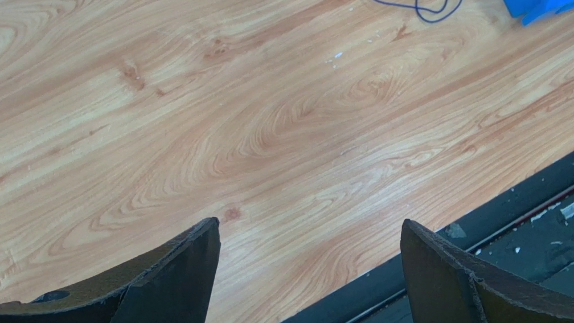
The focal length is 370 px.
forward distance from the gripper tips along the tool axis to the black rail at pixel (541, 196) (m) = 0.17
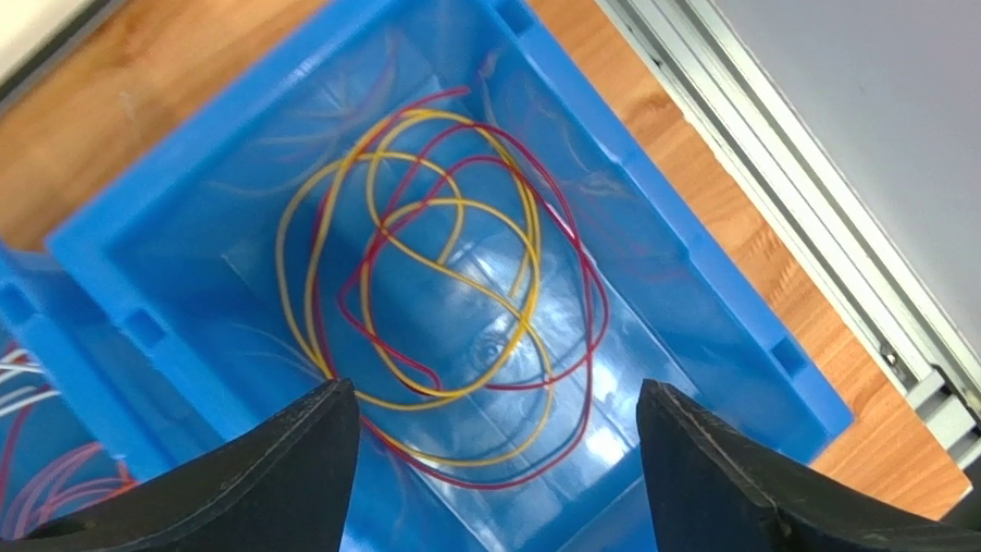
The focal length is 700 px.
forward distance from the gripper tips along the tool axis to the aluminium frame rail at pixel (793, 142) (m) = 0.23
